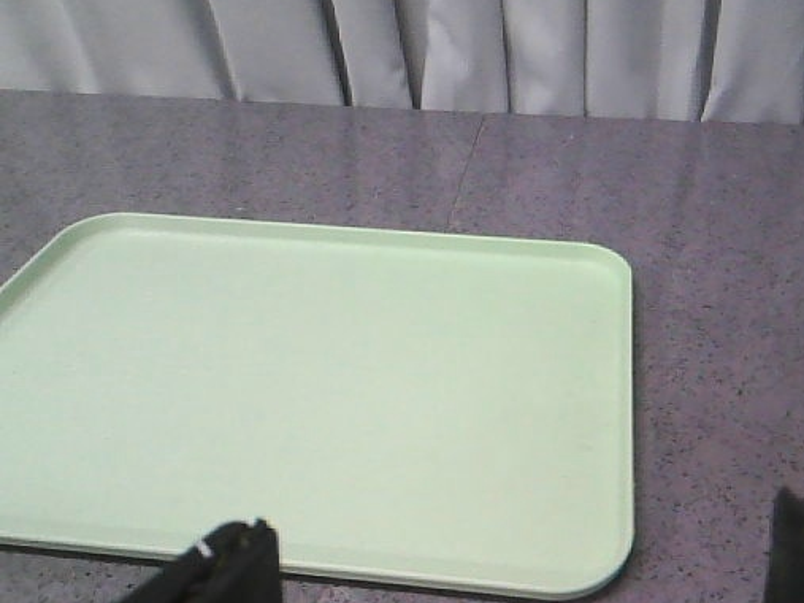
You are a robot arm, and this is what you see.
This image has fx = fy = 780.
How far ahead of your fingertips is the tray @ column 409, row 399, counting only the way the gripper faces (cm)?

27.9 centimetres more.

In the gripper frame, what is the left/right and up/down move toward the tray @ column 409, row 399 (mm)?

Shift 54 millimetres left and 94 millimetres down.

